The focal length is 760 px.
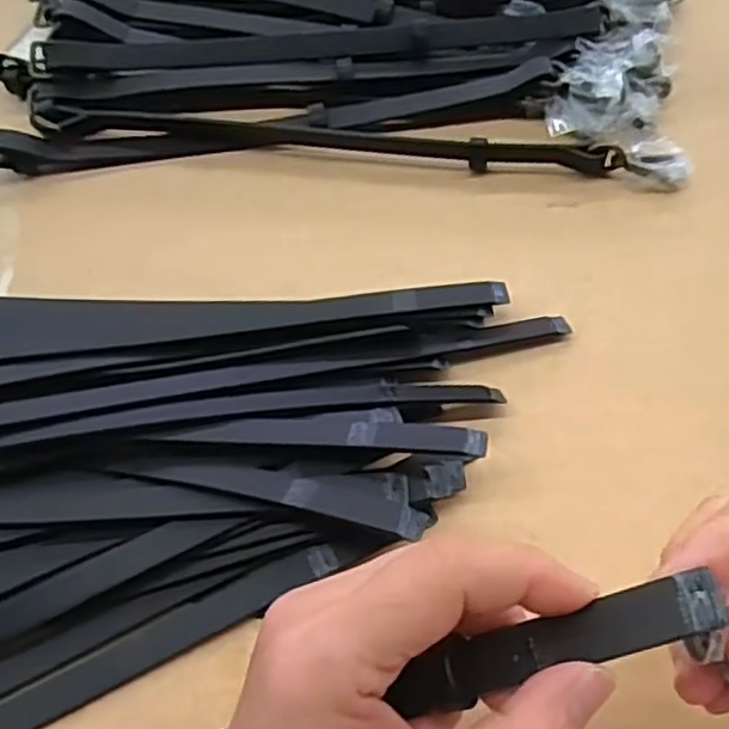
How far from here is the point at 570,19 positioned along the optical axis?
0.473 m

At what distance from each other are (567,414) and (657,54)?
240mm

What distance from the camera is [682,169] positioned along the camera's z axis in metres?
0.420

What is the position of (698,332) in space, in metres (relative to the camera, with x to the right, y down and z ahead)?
(0.173, -0.016, 0.381)

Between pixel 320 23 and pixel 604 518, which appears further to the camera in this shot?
pixel 320 23

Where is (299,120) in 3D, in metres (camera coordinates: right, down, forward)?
(-0.039, -0.148, 0.471)

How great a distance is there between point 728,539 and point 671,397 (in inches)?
6.71

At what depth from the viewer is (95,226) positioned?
0.449 m

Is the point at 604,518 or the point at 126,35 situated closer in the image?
the point at 604,518

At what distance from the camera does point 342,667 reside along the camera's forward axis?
180mm

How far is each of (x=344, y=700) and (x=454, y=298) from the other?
9.44 inches

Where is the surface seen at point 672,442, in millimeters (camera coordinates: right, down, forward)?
(146, 37, 349)

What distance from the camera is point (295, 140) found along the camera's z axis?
0.469 metres

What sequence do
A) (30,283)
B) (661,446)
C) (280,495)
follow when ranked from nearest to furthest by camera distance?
(280,495) < (661,446) < (30,283)

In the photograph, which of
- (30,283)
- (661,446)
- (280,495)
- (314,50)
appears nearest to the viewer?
(280,495)

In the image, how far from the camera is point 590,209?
1.387ft

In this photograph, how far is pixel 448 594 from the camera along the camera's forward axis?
0.185 meters

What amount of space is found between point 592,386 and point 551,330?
3.5 cm

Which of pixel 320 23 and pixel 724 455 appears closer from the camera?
pixel 724 455

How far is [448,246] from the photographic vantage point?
41.4 centimetres

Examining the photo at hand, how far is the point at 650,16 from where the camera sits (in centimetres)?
46.7

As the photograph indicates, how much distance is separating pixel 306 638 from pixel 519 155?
0.335 metres

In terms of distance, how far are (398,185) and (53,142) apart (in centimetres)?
21.1
